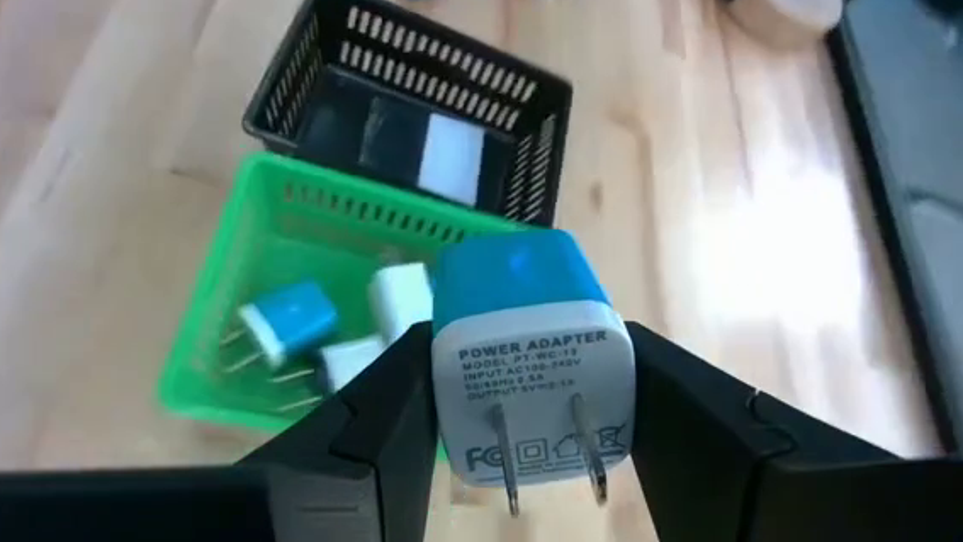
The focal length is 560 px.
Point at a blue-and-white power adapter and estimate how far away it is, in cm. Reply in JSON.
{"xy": [525, 325], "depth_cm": 8.5}
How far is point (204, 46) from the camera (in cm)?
31.5
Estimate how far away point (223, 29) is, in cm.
32.4
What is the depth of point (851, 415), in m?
0.379
